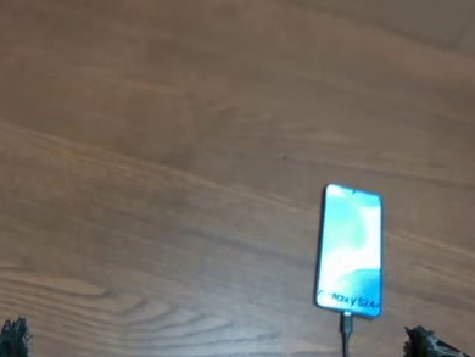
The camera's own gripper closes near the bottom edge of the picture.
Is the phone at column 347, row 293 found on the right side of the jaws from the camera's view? Yes.
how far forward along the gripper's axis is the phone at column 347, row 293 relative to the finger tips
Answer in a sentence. Looking down the gripper's axis, the fingertips are behind the phone at column 347, row 293 by 11.3 inches.
